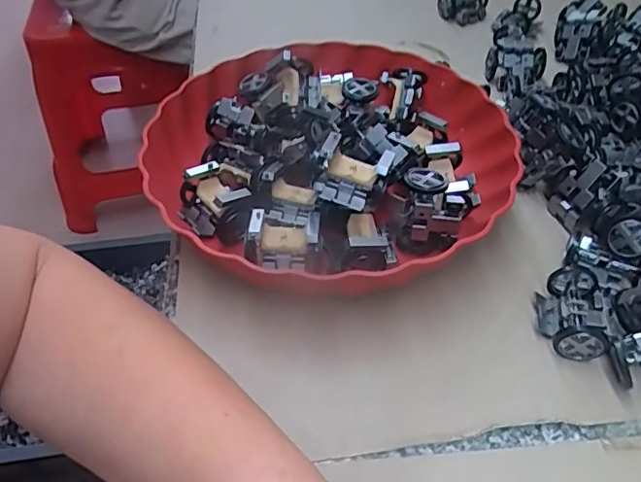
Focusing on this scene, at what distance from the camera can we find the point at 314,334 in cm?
31.6

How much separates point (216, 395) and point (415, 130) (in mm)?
262

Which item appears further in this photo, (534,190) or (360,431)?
(534,190)

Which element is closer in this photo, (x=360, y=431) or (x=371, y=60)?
(x=360, y=431)

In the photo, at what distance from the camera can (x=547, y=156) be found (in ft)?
1.285

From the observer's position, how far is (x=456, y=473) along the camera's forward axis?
271 millimetres

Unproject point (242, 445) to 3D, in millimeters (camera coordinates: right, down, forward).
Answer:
(-32, 83, 224)

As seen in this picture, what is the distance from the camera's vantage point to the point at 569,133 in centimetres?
38.1

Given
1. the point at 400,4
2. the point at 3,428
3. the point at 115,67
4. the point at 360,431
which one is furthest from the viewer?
the point at 115,67

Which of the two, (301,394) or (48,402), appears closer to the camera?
(48,402)

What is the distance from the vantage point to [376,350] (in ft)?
1.026

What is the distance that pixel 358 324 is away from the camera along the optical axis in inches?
12.63

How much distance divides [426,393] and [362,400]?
0.035 metres

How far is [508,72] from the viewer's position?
0.497m

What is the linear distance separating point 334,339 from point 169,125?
0.763ft

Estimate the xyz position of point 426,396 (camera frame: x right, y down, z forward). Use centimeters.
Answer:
(5.7, 8.3, 29.6)

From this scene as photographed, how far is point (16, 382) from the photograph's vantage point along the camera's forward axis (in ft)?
0.850

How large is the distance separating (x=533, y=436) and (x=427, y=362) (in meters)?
0.064

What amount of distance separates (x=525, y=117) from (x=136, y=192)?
1216mm

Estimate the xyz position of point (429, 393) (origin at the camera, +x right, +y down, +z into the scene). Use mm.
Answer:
(59, 82, 298)

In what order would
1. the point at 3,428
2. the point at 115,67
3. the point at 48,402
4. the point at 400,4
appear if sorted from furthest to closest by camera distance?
the point at 115,67, the point at 3,428, the point at 400,4, the point at 48,402

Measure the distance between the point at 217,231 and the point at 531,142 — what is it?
0.829ft

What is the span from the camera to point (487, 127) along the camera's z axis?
0.400m
